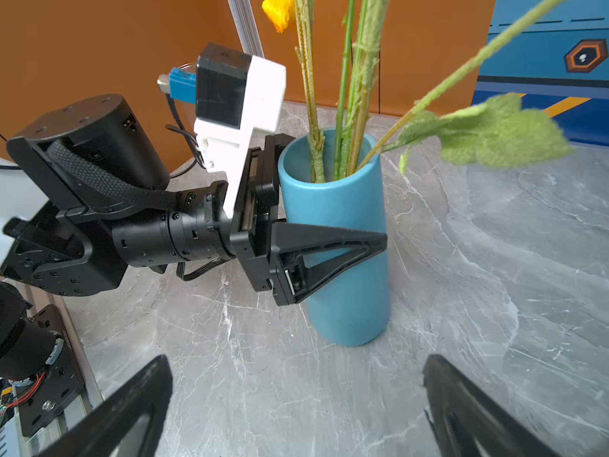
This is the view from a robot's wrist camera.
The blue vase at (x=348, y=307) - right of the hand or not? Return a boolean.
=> True
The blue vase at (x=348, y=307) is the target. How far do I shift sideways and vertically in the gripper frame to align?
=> It's 4.8 cm right and 8.2 cm down.
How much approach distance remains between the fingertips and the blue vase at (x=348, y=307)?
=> 11.2 cm more.
